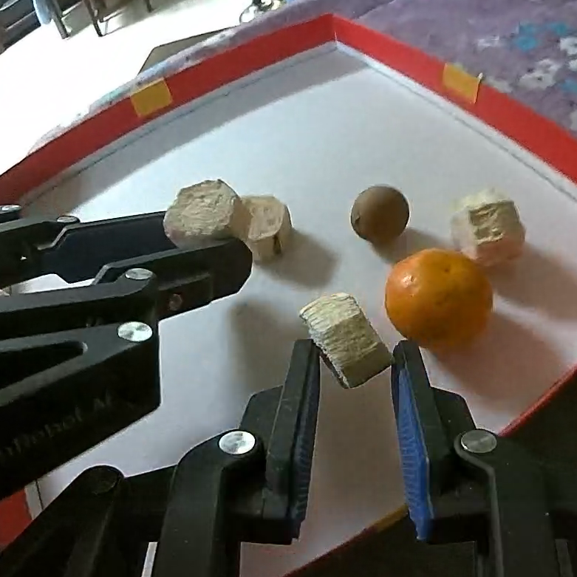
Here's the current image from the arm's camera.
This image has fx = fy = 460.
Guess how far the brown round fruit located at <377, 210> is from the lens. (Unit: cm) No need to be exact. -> Approx. 17 centimetres.
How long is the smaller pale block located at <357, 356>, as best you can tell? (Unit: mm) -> Approx. 24 millimetres.
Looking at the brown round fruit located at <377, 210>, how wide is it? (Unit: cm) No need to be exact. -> Approx. 2 centimetres.
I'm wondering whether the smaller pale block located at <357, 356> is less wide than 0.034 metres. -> Yes.
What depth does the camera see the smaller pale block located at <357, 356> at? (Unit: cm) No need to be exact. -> Approx. 11 centimetres.
